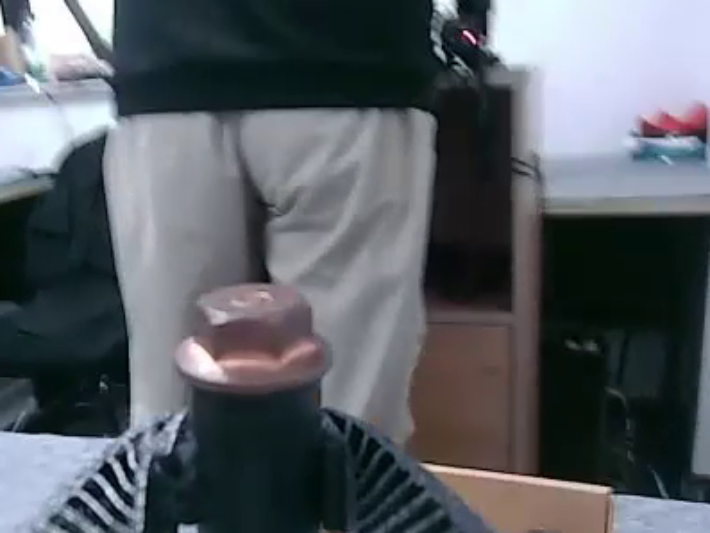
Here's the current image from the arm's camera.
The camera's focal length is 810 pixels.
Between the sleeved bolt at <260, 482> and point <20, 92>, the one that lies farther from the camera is point <20, 92>.
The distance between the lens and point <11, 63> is 5.7 feet.
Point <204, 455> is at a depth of 0.4 feet.
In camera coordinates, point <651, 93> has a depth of 4.5 feet.
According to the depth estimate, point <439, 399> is 3.8 feet from the camera.
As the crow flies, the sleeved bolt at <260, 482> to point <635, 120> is 4.6 feet.
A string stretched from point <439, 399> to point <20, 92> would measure 3.7 feet.
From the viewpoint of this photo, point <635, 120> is 4.5 feet away.
